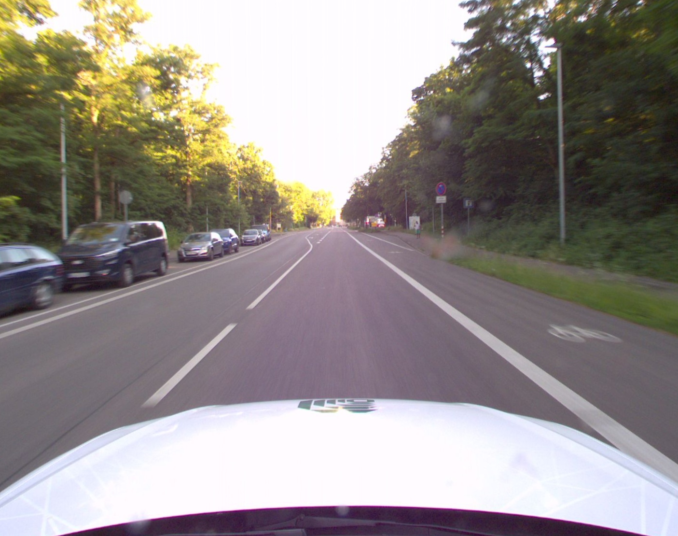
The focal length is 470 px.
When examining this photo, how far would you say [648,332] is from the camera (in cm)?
691

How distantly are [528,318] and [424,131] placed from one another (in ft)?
94.8

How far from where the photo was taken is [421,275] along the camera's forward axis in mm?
14584

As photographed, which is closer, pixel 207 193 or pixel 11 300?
pixel 11 300

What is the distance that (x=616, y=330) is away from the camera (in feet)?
23.0

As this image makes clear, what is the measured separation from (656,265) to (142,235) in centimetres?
1510

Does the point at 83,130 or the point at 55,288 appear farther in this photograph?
the point at 83,130

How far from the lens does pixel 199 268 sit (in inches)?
773

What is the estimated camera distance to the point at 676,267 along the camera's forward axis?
40.6 feet

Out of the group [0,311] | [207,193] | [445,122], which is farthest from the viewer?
[207,193]

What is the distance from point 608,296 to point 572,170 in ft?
59.4

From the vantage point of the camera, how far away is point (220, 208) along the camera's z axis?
55.7 m

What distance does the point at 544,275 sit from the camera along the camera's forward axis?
36.6 ft

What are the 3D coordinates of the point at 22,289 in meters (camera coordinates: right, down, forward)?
(-6.36, 0.41, 9.35)

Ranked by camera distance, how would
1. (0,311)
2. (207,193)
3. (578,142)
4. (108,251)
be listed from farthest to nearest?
(207,193)
(578,142)
(108,251)
(0,311)

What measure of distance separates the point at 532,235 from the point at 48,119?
21476 mm

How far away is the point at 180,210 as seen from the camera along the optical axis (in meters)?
42.2

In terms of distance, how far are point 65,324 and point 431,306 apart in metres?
6.62

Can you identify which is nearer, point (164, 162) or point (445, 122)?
point (445, 122)

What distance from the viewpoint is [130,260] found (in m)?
13.9

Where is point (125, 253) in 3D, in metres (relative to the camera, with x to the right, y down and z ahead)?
(-6.21, -0.46, 13.46)

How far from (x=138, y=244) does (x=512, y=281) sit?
11059 mm

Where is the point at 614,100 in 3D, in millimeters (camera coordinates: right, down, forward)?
(10356, -6283, 17328)
